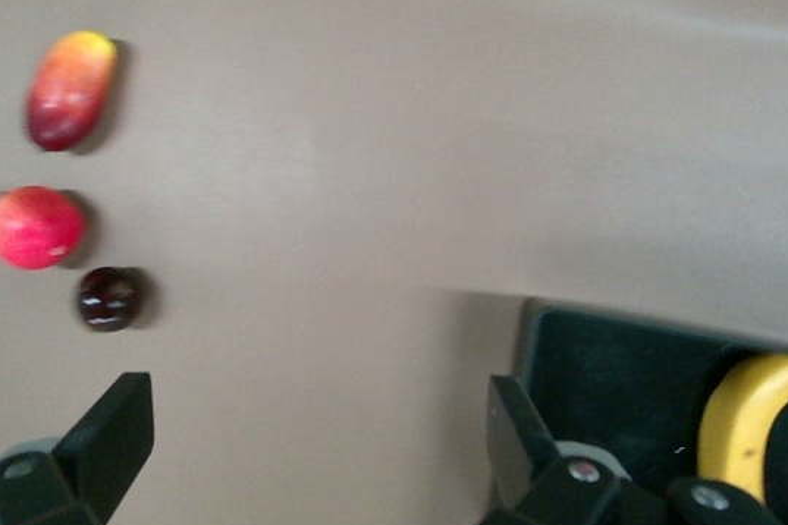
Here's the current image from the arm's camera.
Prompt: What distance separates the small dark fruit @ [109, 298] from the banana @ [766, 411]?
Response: The small dark fruit and the banana sit about 0.557m from each other.

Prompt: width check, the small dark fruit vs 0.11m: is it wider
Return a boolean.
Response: false

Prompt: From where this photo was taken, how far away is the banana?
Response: The z-distance from the camera to the banana is 0.449m.

